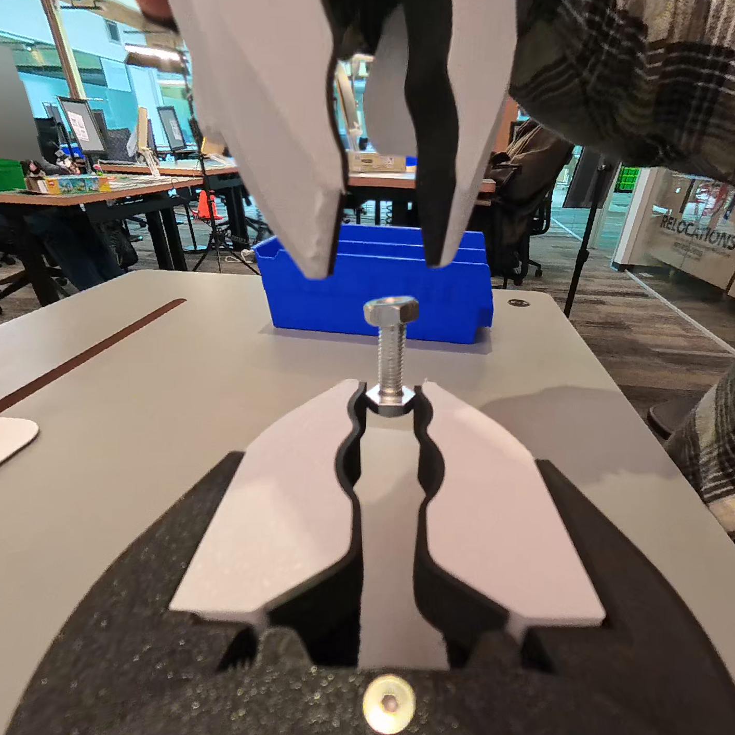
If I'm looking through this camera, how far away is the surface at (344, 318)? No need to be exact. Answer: roughly 55cm
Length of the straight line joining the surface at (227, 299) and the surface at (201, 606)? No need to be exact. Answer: roughly 66cm
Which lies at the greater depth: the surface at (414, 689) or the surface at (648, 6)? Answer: the surface at (648, 6)
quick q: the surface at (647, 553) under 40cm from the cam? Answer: yes
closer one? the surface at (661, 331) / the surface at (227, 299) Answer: the surface at (227, 299)
